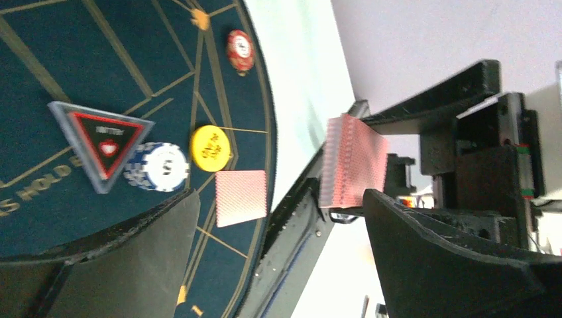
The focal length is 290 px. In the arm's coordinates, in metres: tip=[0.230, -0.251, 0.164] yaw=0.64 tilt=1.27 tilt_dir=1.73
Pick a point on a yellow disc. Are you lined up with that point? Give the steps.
Yellow disc: at (209, 139)
Where the gripper would land if lowered vertically: (126, 194)
Error right in the picture ≈ 0.081 m
Error up in the picture ≈ 0.060 m
Picture right, in the arm's axes = (cos(yaw), sin(yaw)) = (cos(0.64), sin(0.64)) = (0.802, 0.597)
Picture up, in the arm's axes = (-sin(yaw), cos(yaw)) = (-0.597, 0.802)
Move = error right · picture right + error up · picture up = 0.081 · (0.802, 0.597) + 0.060 · (-0.597, 0.802) = (0.029, 0.096) m
Goal = tip + move = (0.230, -0.251) + (0.029, 0.096) = (0.259, -0.155) m
Distance to move = √(0.029² + 0.096²) = 0.100 m
Lined up (within 0.02 m)? 0.100 ≥ 0.02, so no
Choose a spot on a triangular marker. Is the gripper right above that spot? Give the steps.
Triangular marker: at (104, 135)
Where the gripper would land if lowered vertically: (126, 194)
Error right in the picture ≈ -0.025 m
Error up in the picture ≈ 0.045 m
Picture right, in the arm's axes = (cos(yaw), sin(yaw)) = (cos(0.64), sin(0.64)) = (0.802, 0.597)
Picture up, in the arm's axes = (-sin(yaw), cos(yaw)) = (-0.597, 0.802)
Move = error right · picture right + error up · picture up = -0.025 · (0.802, 0.597) + 0.045 · (-0.597, 0.802) = (-0.047, 0.021) m
Goal = tip + move = (0.230, -0.251) + (-0.047, 0.021) = (0.183, -0.230) m
Distance to move = √((-0.047)² + 0.021²) = 0.051 m
Lined up (within 0.02 m)? 0.051 ≥ 0.02, so no
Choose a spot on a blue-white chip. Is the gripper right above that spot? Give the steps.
Blue-white chip: at (157, 167)
Where the gripper would land if lowered vertically: (126, 194)
Error right in the picture ≈ 0.006 m
Error up in the picture ≈ 0.022 m
Picture right, in the arm's axes = (cos(yaw), sin(yaw)) = (cos(0.64), sin(0.64)) = (0.802, 0.597)
Picture up, in the arm's axes = (-sin(yaw), cos(yaw)) = (-0.597, 0.802)
Move = error right · picture right + error up · picture up = 0.006 · (0.802, 0.597) + 0.022 · (-0.597, 0.802) = (-0.008, 0.021) m
Goal = tip + move = (0.230, -0.251) + (-0.008, 0.021) = (0.222, -0.230) m
Distance to move = √((-0.008)² + 0.021²) = 0.022 m
Lined up (within 0.02 m)? 0.022 ≥ 0.02, so no
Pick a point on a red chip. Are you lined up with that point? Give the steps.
Red chip: at (238, 44)
Where the gripper would land if lowered vertically: (126, 194)
Error right in the picture ≈ 0.116 m
Error up in the picture ≈ 0.183 m
Picture right, in the arm's axes = (cos(yaw), sin(yaw)) = (cos(0.64), sin(0.64)) = (0.802, 0.597)
Picture up, in the arm's axes = (-sin(yaw), cos(yaw)) = (-0.597, 0.802)
Move = error right · picture right + error up · picture up = 0.116 · (0.802, 0.597) + 0.183 · (-0.597, 0.802) = (-0.016, 0.216) m
Goal = tip + move = (0.230, -0.251) + (-0.016, 0.216) = (0.214, -0.035) m
Distance to move = √((-0.016)² + 0.216²) = 0.217 m
Lined up (within 0.02 m)? 0.217 ≥ 0.02, so no
